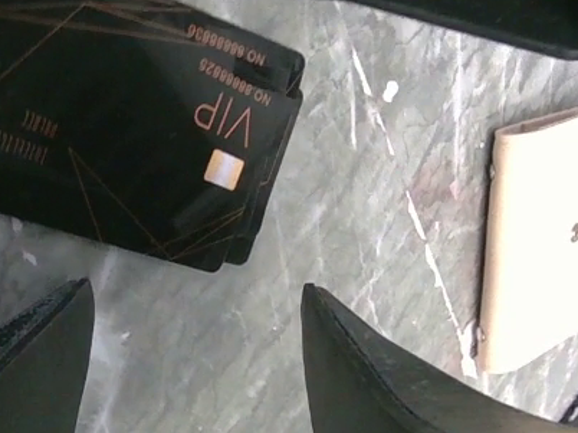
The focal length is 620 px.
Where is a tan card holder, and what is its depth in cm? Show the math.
Pixel: (560, 209)
Edges: (559, 341), (577, 109)
Apparent size = √((577 - 559)² + (341 - 109)²) = 233 px
Actual size ≈ 10.4 cm
Distance from the camera = focal length × actual size / apparent size = 620 × 10.4 / 233 = 27.7 cm
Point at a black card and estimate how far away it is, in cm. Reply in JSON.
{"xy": [107, 105], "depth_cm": 14.4}
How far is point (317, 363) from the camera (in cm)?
12.4
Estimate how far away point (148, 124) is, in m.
0.152
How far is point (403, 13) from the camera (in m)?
0.127
